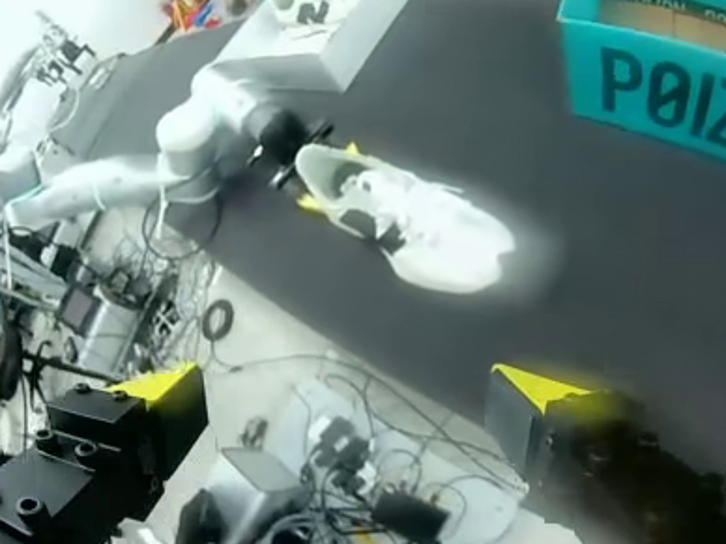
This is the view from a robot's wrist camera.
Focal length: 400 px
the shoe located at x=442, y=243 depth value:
40.3 centimetres
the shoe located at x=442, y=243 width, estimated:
9.6 centimetres
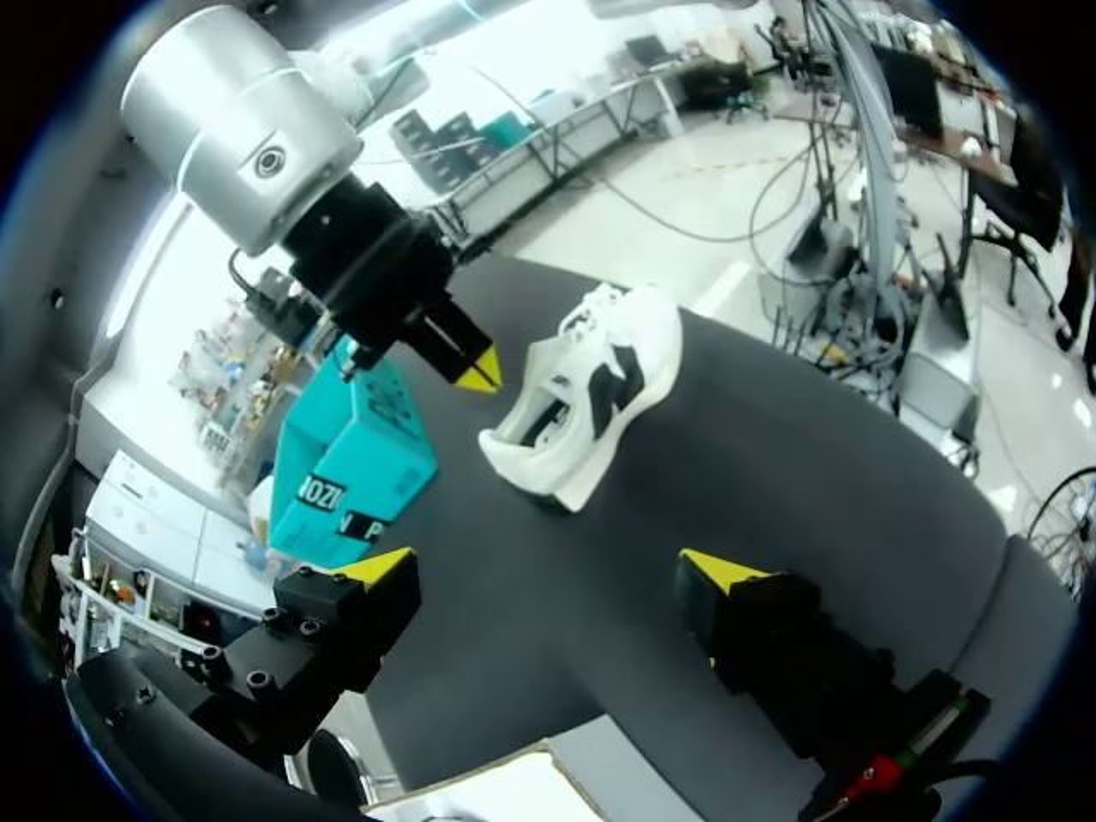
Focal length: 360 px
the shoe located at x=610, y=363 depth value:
35.1 centimetres
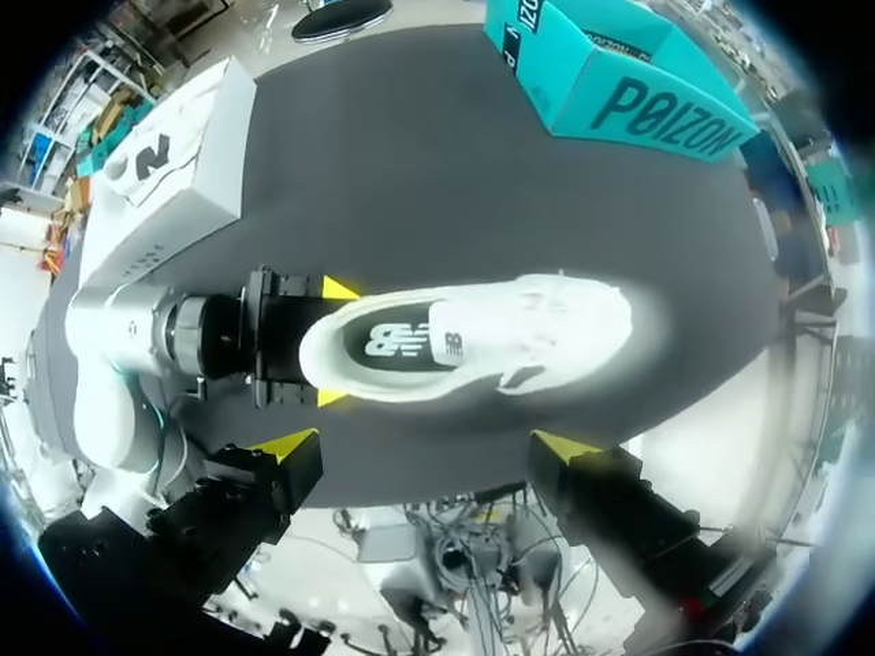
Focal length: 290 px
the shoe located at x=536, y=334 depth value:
19.5 centimetres
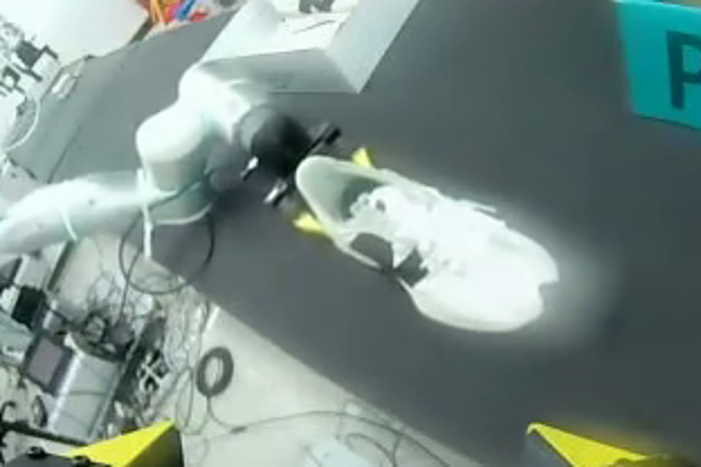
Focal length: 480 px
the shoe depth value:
38.6 centimetres
